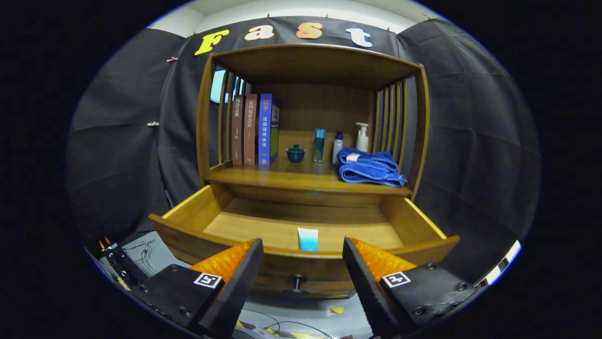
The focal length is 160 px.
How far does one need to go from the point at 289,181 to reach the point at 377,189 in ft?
0.70

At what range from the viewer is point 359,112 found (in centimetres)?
62.9

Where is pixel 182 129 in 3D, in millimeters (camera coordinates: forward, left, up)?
(938, 864, 337)

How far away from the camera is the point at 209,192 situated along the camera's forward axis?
1.179ft

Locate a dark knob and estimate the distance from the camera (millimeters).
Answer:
(297, 280), 166 millimeters

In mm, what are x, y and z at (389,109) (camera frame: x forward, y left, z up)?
(489, -312, 246)

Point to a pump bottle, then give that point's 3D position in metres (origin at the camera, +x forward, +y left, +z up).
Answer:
[362,136], at (0.563, -0.225, 0.140)

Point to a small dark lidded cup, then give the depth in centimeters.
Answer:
[296, 153], 57.9 centimeters

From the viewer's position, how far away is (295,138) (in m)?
0.68

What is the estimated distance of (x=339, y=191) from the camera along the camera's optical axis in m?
0.36

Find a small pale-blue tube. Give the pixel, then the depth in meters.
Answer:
(308, 239), 0.322 meters

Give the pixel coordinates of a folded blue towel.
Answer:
(366,170)

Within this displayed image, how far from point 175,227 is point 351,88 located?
2.511 ft

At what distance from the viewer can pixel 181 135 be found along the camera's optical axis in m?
0.95

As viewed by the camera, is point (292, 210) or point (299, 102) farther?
point (299, 102)

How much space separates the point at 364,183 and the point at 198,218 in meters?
0.41

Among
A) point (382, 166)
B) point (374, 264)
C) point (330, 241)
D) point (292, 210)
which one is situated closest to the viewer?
point (374, 264)

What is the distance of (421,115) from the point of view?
0.968ft

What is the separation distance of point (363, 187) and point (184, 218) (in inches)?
16.09

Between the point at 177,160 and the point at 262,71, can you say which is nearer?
the point at 262,71

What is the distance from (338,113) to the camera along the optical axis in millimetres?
640

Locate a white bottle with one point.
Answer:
[336, 147]

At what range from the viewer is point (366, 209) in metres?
0.46
